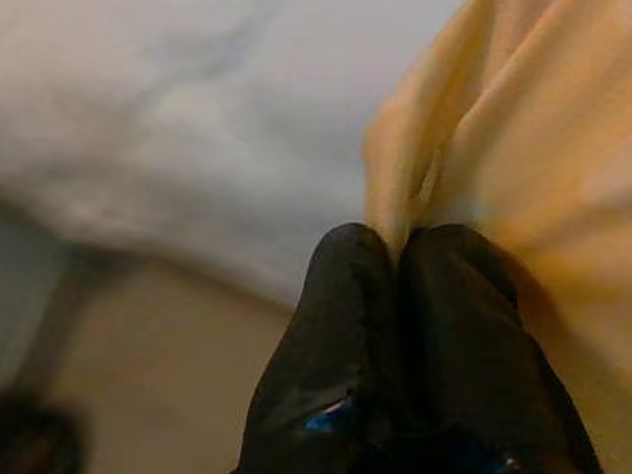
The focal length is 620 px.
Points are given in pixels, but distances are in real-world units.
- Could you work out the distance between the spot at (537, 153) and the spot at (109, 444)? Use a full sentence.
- The direct distance between the spot at (537, 153) and the spot at (109, 444) works out to 34.8 inches.
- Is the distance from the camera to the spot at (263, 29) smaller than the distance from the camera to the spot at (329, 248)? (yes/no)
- no
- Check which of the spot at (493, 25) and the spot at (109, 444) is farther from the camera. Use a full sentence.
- Depth comparison of the spot at (493, 25) and the spot at (109, 444): the farther is the spot at (109, 444).
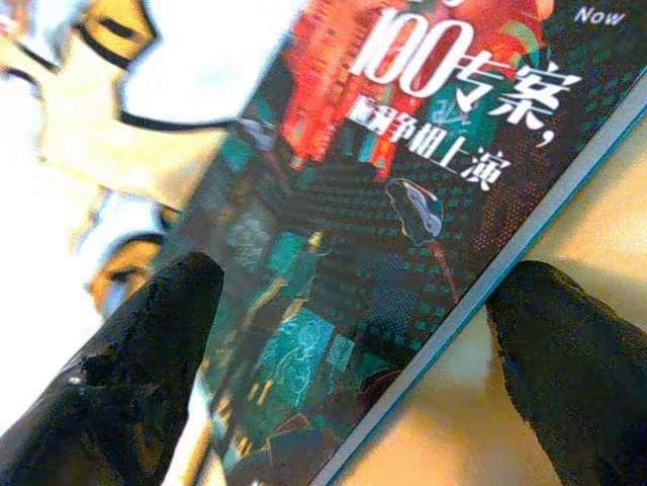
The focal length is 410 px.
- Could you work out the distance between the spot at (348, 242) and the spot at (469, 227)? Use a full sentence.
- The direct distance between the spot at (348, 242) and the spot at (469, 227) works out to 1.5 inches.
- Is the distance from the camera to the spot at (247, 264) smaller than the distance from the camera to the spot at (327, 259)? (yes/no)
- no
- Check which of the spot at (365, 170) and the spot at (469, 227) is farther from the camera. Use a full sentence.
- Depth comparison of the spot at (365, 170) and the spot at (469, 227): the farther is the spot at (365, 170).
